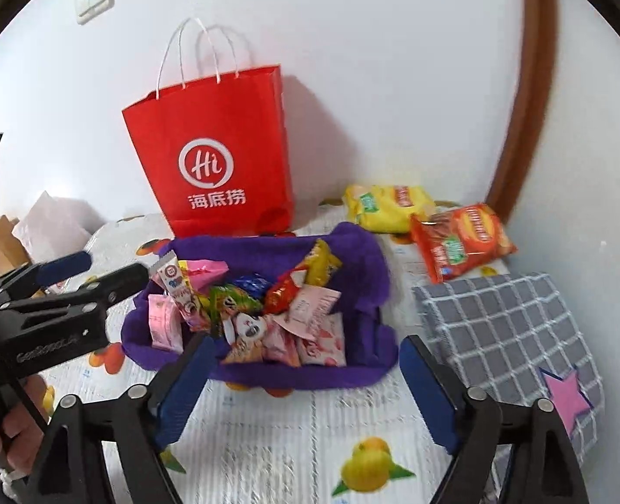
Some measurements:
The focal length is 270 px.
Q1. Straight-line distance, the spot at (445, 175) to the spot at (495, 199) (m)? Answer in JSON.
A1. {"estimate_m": 0.148}

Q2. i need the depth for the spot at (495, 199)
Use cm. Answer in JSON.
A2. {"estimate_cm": 50.7}

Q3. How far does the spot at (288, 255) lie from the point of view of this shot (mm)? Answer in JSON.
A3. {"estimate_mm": 404}

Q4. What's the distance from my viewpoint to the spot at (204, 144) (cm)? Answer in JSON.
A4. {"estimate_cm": 32.9}

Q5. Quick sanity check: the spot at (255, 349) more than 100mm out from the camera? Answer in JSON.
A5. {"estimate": true}

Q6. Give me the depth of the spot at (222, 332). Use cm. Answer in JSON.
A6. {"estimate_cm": 29.7}

